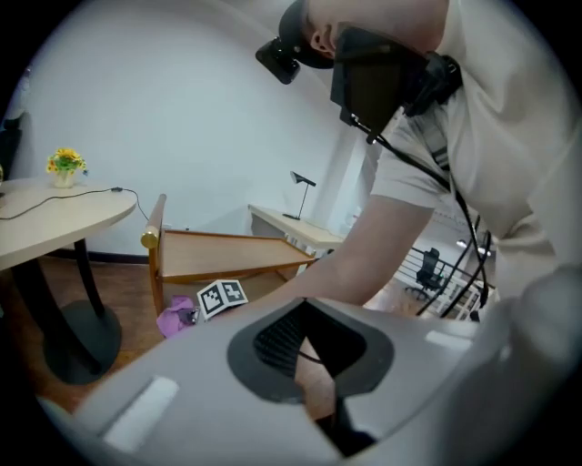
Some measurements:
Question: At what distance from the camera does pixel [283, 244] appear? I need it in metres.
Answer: 0.766 m

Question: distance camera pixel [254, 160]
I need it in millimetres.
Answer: 1217 mm

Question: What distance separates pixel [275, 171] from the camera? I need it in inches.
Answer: 55.6 in

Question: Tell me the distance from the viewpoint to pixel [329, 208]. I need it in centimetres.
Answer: 200.3 cm

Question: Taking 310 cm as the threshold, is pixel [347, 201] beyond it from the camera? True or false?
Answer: False

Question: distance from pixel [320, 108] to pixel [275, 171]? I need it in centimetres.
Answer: 108.5 cm

